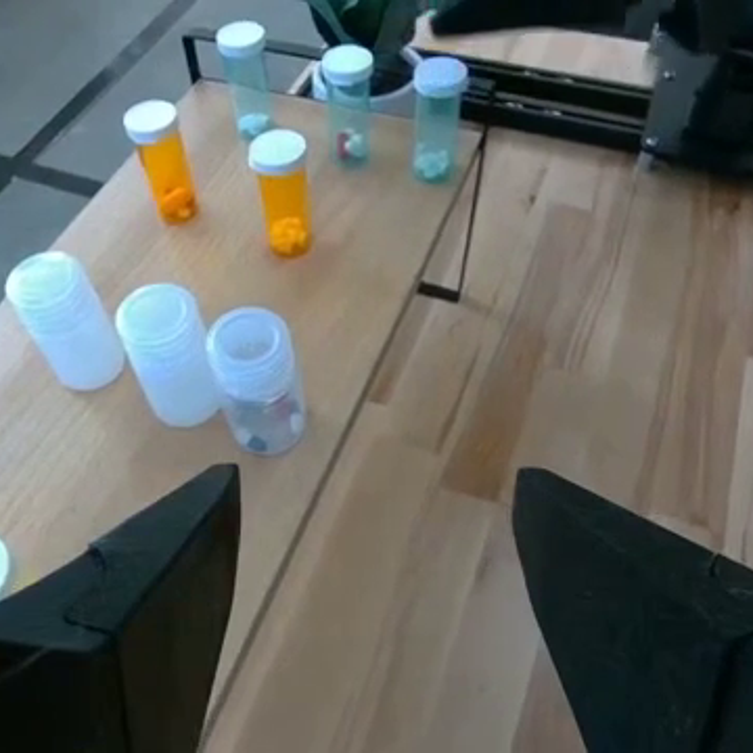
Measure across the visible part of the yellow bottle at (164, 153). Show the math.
Physical span ≈ 6.4 cm
Edge pixels: (144, 103), (191, 217)
Apparent span = √((191 − 144)² + (217 − 103)²) = 123 px
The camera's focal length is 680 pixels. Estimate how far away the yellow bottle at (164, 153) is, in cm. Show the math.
Distance from the camera = focal length × physical span ÷ apparent span = 680 × 6.4 ÷ 123 = 35.4 cm
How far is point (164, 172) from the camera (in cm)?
35.5
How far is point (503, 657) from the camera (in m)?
0.376
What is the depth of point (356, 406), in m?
0.303
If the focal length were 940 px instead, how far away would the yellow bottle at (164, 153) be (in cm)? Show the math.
Distance from the camera = focal length × physical span ÷ apparent span = 940 × 6.4 ÷ 123 = 48.9 cm
